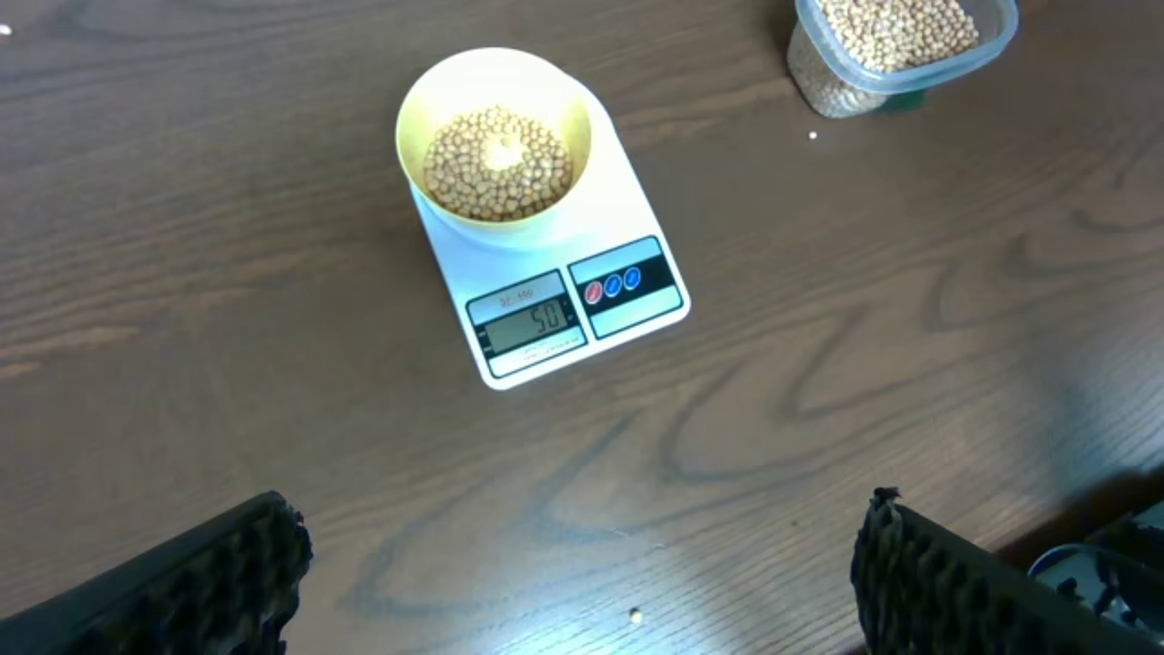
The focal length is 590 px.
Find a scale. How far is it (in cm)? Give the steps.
Pixel: (568, 288)
Opposite edges: (440, 266), (639, 185)
Apparent span = sqrt((639 - 440)^2 + (266 - 185)^2) = 215 px
Real span: about 15.0 cm
Distance = focal length * real span / apparent span = 590 * 15.0 / 215 = 41.2 cm
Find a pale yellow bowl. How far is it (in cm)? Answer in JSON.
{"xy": [486, 79], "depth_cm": 37.9}
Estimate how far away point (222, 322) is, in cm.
38.9
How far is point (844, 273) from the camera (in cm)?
44.6
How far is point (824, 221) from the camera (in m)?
0.455
